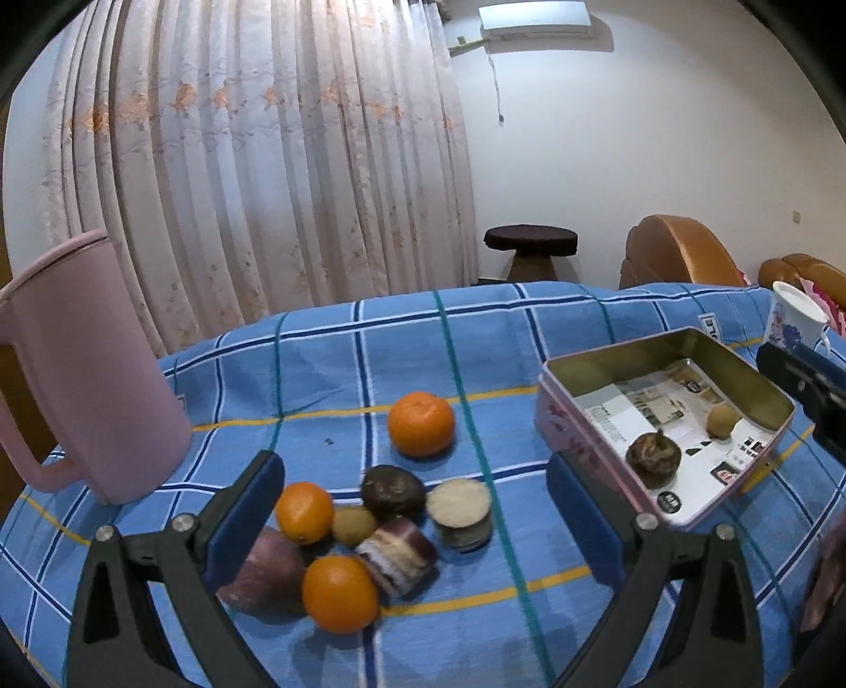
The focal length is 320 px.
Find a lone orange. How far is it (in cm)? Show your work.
Location: (421, 423)
Opposite edges: (387, 425), (455, 425)
Apparent size = 455 − 387 = 68 px
Real size ≈ 4.6 cm
Distance from the camera = focal length × real size ÷ apparent size = 320 × 4.6 ÷ 68 = 21.6 cm
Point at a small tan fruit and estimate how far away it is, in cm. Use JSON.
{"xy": [353, 526], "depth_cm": 15.4}
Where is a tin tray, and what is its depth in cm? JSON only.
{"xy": [634, 360], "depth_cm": 23.8}
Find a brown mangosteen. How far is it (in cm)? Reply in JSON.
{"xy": [653, 458], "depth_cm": 15.4}
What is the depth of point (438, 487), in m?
0.163
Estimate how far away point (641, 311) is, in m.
0.267
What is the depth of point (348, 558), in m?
0.128
